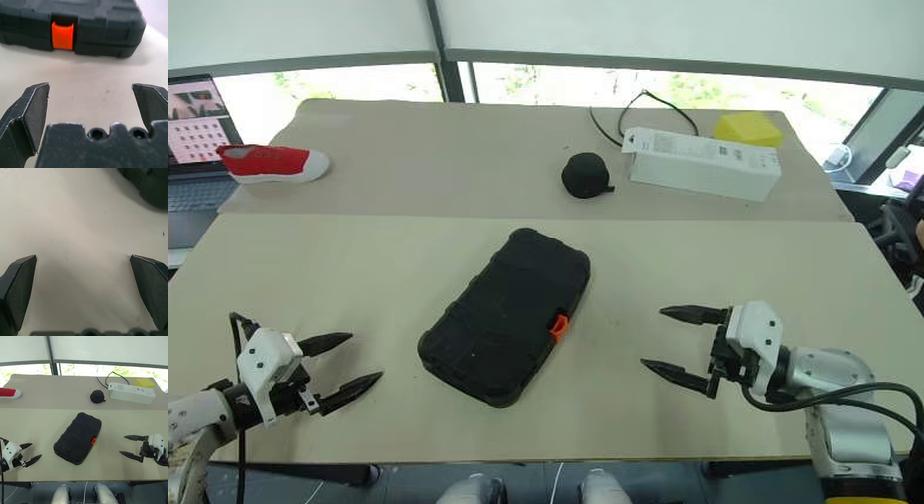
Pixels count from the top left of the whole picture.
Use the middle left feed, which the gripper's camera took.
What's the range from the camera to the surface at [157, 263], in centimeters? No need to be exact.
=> 8 centimeters
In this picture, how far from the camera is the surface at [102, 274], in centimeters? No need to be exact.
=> 10 centimeters
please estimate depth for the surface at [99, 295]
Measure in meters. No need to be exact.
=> 0.10 meters
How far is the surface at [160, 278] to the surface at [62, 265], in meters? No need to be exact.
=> 0.06 meters
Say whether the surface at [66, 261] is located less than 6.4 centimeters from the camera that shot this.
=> no
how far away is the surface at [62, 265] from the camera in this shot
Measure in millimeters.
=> 105 millimeters
